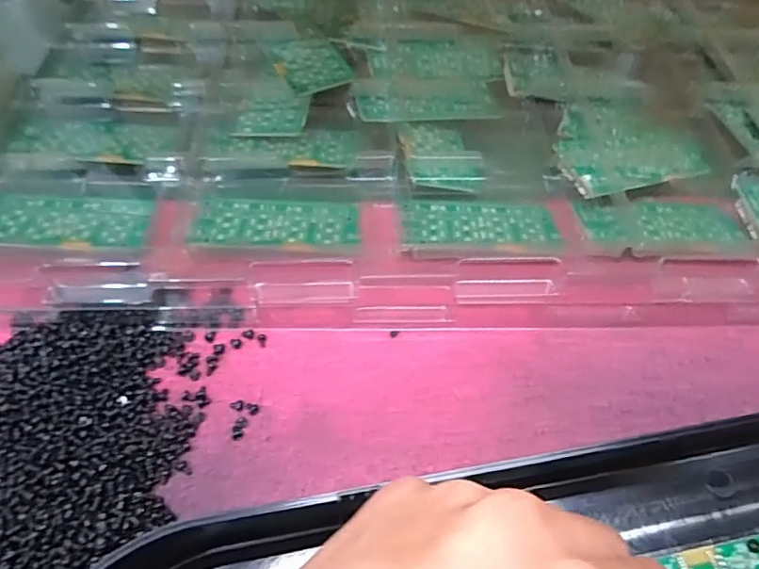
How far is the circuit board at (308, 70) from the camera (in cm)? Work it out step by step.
Endpoints: (273, 69), (352, 69)
Physical size ≈ 5.6 cm
Size in the image = 352 − 273 = 79 px
Focal length ≈ 560 px
Distance from the camera = focal length × physical size ÷ size in the image = 560 × 5.6 ÷ 79 = 39.7 cm
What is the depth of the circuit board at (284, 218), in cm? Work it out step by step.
Endpoints: (192, 221), (358, 225)
Physical size ≈ 9.4 cm
Size in the image = √((358 − 192)² + (225 − 221)²) = 166 px
Distance from the camera = focal length × physical size ÷ size in the image = 560 × 9.4 ÷ 166 = 31.7 cm
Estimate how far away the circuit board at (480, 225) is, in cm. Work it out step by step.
Endpoints: (400, 222), (554, 222)
Physical size ≈ 8.9 cm
Size in the image = 554 − 400 = 154 px
Distance from the camera = focal length × physical size ÷ size in the image = 560 × 8.9 ÷ 154 = 32.4 cm
